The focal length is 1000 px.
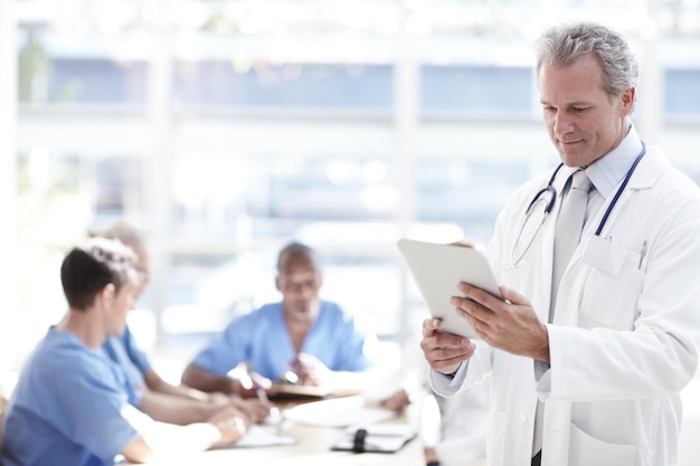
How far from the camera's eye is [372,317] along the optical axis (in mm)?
6285

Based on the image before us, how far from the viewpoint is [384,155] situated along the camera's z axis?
6.25 m

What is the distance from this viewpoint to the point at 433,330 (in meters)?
2.10

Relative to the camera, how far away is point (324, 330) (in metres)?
4.39

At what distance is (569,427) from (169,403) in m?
1.99

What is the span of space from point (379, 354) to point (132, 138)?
253cm

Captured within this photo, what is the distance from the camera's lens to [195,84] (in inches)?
246

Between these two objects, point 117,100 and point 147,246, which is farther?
point 117,100

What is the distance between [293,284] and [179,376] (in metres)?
0.94

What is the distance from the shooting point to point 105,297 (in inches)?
123

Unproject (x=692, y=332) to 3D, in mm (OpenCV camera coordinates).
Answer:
(641, 186, 1878)

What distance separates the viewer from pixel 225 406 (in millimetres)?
3531

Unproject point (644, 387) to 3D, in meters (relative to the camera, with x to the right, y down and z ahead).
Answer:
(0.54, 0.28, 1.84)

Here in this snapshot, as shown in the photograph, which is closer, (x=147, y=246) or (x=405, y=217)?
(x=147, y=246)

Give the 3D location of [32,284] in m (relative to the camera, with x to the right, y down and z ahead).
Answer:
(-1.92, 0.31, 6.09)

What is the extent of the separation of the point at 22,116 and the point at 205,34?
1.24 metres

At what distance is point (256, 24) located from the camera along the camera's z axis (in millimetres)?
5953

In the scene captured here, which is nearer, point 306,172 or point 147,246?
point 147,246

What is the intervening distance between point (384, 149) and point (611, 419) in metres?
4.33

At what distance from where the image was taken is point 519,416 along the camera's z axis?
2.15 meters

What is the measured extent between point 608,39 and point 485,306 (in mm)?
630
